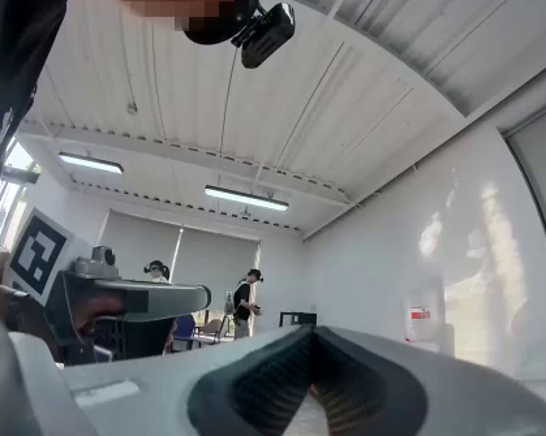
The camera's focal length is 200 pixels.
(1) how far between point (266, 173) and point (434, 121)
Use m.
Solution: 2.09
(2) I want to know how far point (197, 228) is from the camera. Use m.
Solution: 4.12
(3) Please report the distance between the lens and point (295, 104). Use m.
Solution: 1.71
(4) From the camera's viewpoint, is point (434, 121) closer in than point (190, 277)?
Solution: Yes.
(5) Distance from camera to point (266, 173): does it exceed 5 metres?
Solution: No.
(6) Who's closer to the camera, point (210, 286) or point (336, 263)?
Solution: point (336, 263)
